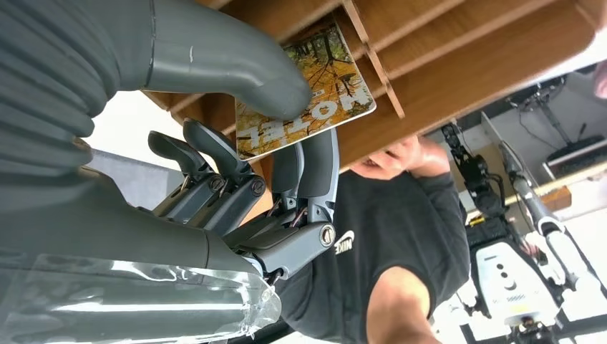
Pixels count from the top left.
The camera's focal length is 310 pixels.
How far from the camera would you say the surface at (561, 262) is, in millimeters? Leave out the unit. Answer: 1302
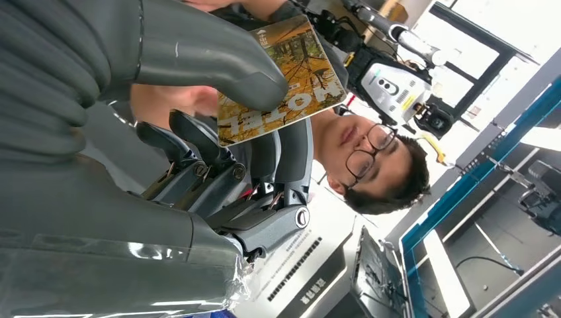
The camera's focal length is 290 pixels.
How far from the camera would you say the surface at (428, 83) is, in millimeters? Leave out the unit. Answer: 1459
